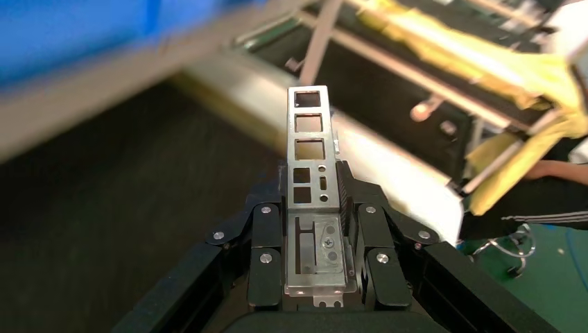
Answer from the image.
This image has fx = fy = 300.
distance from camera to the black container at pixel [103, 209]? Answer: The depth is 32.8 centimetres.
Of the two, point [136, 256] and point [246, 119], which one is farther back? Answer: Point [246, 119].
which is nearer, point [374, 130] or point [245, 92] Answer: The nearer one is point [245, 92].
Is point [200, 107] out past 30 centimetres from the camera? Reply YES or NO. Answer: YES
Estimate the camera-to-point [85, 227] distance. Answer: Around 31.2 centimetres.
